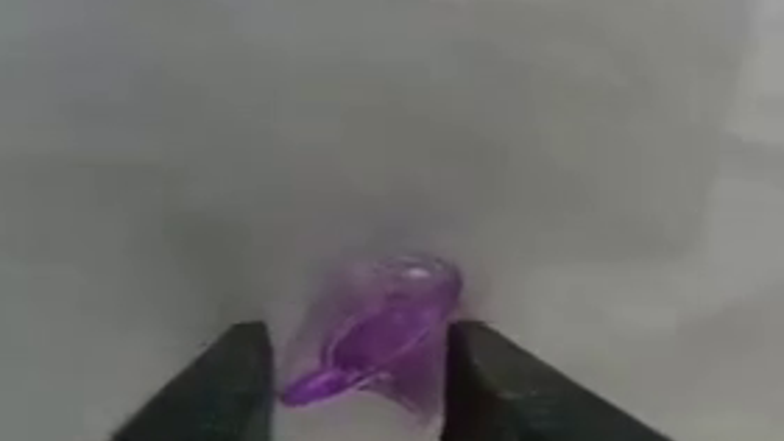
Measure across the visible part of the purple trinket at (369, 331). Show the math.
Real size ~ 1.6 cm
Edge pixels: (299, 326), (444, 338)
Apparent size = sqrt((444 - 299)**2 + (338 - 326)**2) = 145 px
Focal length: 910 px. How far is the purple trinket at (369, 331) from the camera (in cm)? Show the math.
Depth = focal length * real size / apparent size = 910 * 1.6 / 145 = 10.0 cm
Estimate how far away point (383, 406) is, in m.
0.102
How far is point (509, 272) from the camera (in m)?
0.104
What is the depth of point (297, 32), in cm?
9.0
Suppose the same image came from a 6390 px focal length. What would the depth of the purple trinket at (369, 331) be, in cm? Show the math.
Depth = focal length * real size / apparent size = 6390 * 1.6 / 145 = 70.5 cm
